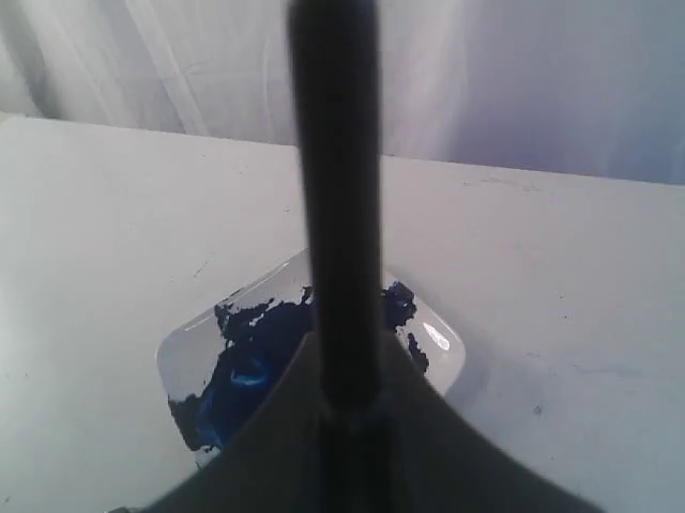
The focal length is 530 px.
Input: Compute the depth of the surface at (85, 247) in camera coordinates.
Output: 72.6cm
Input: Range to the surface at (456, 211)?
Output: 63.4cm
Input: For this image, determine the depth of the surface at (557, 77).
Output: 62.2cm
